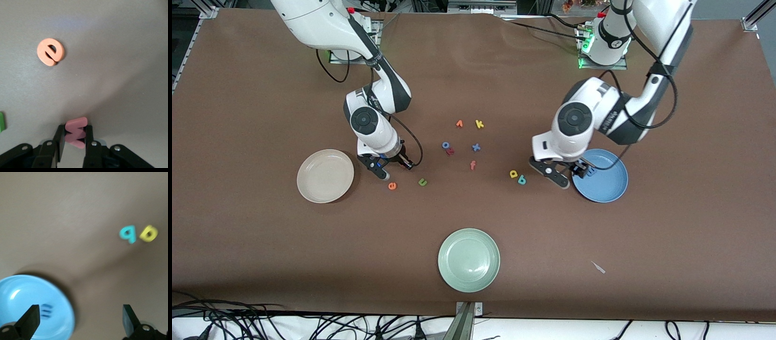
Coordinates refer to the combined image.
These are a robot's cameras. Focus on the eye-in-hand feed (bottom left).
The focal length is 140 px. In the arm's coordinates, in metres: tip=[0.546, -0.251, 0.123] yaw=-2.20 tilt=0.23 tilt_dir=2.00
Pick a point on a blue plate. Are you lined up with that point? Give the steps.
Blue plate: pixel (9, 300)
Where the gripper would land: (92, 266)
Error right in the picture ≈ -0.195 m
Error up in the picture ≈ -0.084 m
Picture right, in the arm's axes = (cos(yaw), sin(yaw)) = (cos(-2.20), sin(-2.20)) = (-0.589, -0.808)
Picture up, in the arm's axes = (-sin(yaw), cos(yaw)) = (0.808, -0.589)
Move = error right × picture right + error up × picture up = -0.195 × (-0.589, -0.808) + (-0.084) × (0.808, -0.589) = (0.047, 0.207) m
Goal = tip + move = (0.546, -0.251) + (0.047, 0.207) = (0.593, -0.044) m
Length of the move = √(0.047² + 0.207²) = 0.212 m
Lined up (within 0.02 m)? 0.212 ≥ 0.02, so no
